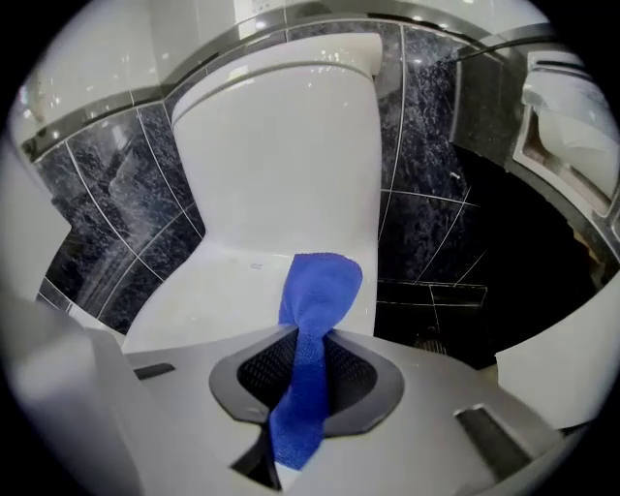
viewer distance to pixel 300,153 - 15.8 cm
pixel 427,175 or pixel 299,333 in front - pixel 299,333
pixel 279,138 range from camera - 14.6 cm
depth reading for pixel 417,245 - 45.0 cm
